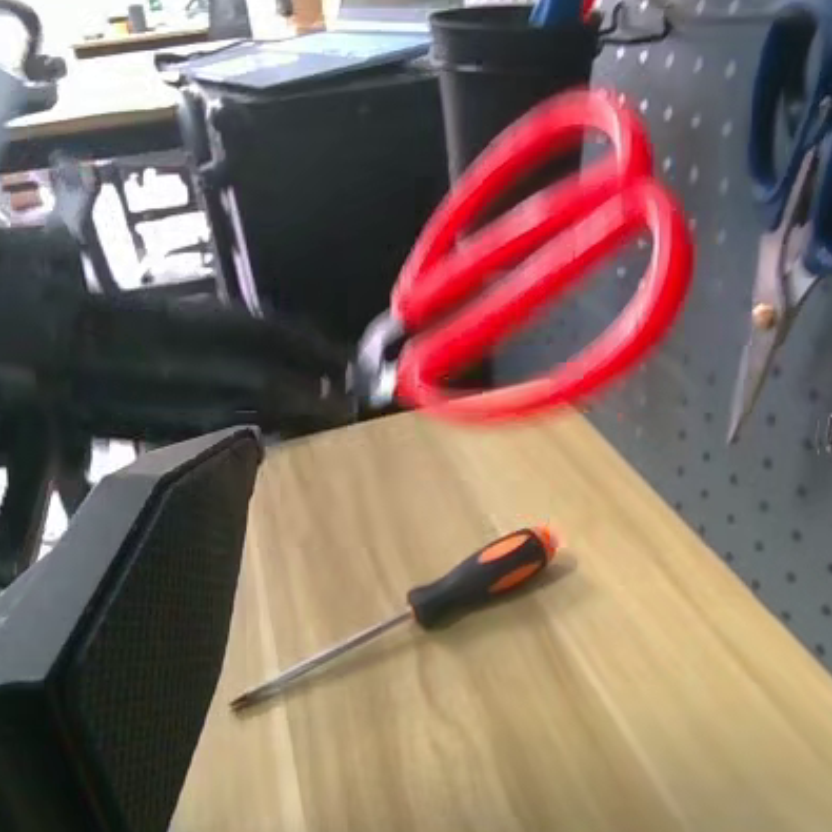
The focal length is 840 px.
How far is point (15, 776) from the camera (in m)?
0.059
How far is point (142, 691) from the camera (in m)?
0.070
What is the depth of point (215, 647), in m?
0.087
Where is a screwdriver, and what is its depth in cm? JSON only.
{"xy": [517, 557], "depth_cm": 42.0}
